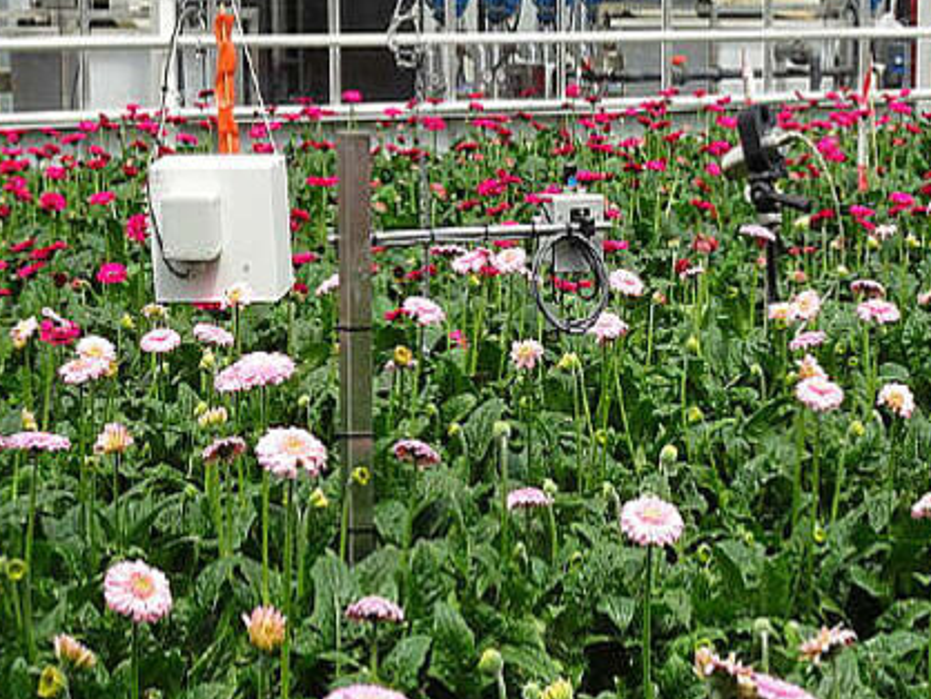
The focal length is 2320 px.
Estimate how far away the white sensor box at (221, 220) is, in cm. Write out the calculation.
Endpoints: (220, 153), (220, 305)
True span ≈ 18.3 cm
Span in pixels = 305 - 153 = 152 px
Distance = focal length * true span / span in pixels = 2320 * 18.3 / 152 = 279.3 cm
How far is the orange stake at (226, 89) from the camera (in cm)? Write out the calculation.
Endpoints: (224, 8), (227, 154)
True span ≈ 21.4 cm
Span in pixels = sqrt((227 - 224)^2 + (154 - 8)^2) = 146 px
Distance = focal length * true span / span in pixels = 2320 * 21.4 / 146 = 340.1 cm
